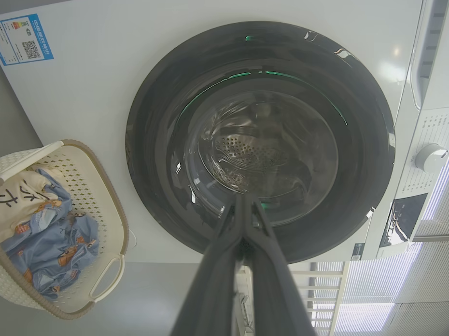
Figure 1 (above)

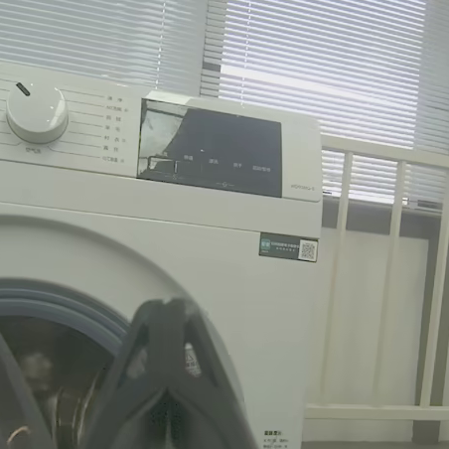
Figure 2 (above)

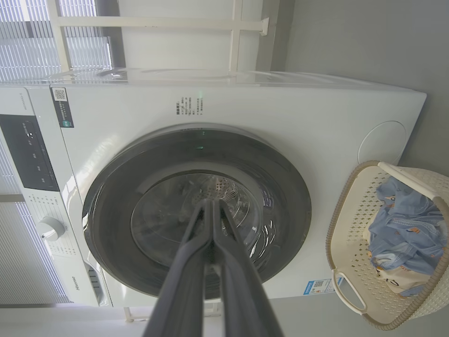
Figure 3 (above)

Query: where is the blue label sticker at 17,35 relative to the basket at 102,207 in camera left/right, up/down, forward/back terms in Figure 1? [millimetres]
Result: 47 millimeters to the left / 302 millimeters up / 169 millimeters back
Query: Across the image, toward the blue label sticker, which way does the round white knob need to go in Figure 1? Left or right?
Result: Left
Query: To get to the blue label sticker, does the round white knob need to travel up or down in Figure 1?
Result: Up
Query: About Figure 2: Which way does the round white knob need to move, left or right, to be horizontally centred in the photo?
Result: Right
